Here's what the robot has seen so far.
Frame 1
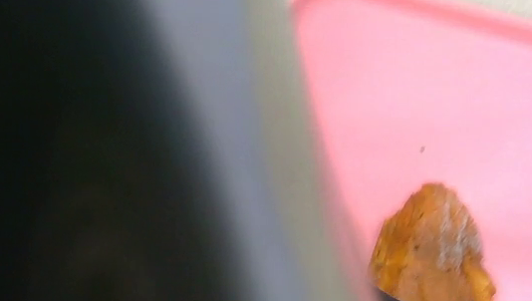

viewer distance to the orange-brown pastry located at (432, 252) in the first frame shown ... 8.5in
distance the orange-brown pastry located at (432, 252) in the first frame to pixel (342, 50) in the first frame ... 4.6in
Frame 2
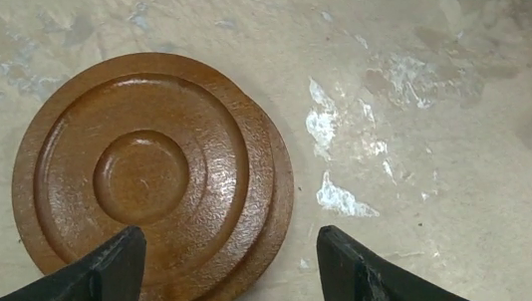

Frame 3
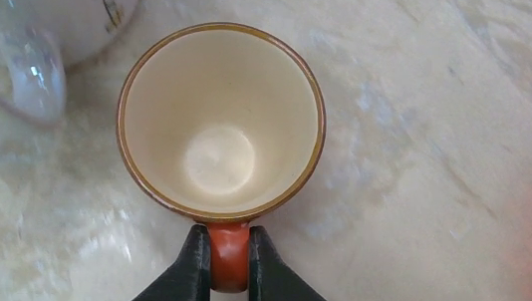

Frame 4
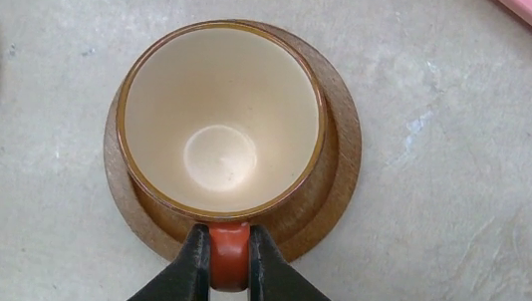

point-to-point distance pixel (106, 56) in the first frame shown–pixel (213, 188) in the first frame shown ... 4.2in
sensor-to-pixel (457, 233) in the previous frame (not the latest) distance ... 7.6in
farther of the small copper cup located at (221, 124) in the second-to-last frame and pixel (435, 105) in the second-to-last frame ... pixel (435, 105) in the second-to-last frame
